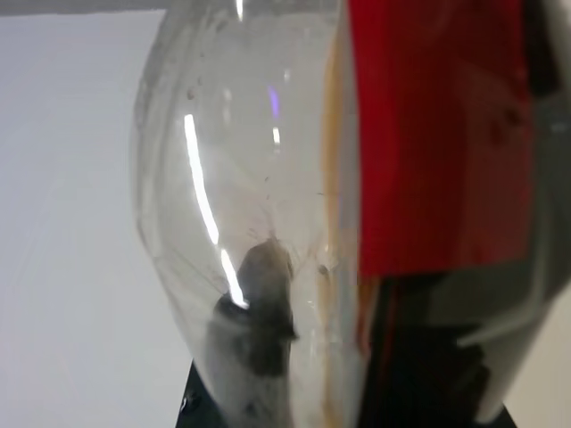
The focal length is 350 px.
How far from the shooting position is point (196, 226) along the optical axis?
8.39 inches

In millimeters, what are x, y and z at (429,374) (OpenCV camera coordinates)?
(29, 33, 72)

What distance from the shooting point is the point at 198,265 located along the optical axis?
0.672 feet

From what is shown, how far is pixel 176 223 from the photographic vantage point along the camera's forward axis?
0.214 meters

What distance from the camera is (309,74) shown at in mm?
246

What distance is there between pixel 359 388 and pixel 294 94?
20.0 centimetres

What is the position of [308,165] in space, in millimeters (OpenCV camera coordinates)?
(13, -31, 220)

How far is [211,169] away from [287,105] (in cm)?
6.5

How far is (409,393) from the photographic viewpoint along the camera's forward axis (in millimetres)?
64

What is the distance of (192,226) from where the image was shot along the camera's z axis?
21.3 cm

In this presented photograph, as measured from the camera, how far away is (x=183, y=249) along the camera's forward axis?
21.0cm

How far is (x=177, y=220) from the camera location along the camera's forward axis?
0.703 feet

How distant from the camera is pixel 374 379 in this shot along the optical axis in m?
0.069

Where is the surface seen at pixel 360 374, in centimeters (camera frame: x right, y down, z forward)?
(1.6, 3.5, 7.7)
